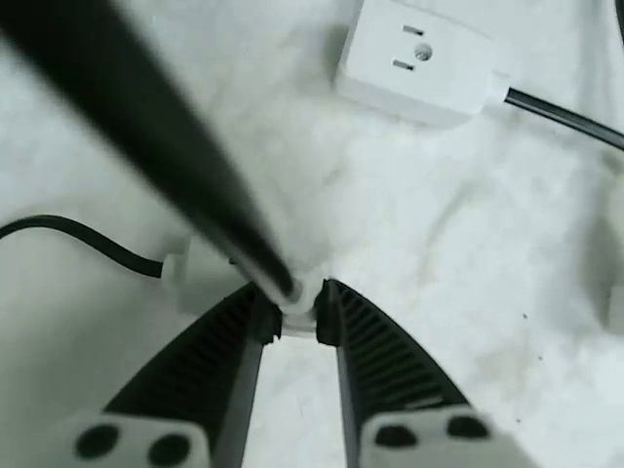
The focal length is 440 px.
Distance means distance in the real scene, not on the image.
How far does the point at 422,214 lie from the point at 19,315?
147 millimetres

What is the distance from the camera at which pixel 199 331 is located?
0.106 m

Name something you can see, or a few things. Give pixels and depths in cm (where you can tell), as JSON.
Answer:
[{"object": "stiff black cord", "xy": [210, 180]}, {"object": "white rectangular plastic outlet socket", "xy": [419, 58], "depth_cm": 14.7}]

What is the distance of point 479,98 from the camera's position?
0.483 ft

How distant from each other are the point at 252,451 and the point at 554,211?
0.454ft

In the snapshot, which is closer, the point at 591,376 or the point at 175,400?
the point at 175,400

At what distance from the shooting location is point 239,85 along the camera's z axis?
16.6 centimetres

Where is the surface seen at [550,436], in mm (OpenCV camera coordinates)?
(86, 74, 157)

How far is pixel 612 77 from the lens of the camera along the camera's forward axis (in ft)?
0.556

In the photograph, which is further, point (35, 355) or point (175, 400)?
point (35, 355)

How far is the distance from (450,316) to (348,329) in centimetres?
6.4

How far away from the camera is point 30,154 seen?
0.530ft

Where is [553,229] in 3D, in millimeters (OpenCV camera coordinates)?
(91, 1, 163)

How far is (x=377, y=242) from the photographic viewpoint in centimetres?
16.1

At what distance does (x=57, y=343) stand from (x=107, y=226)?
0.144 ft

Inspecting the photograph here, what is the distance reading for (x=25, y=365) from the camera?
0.154m

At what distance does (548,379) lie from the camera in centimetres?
15.8
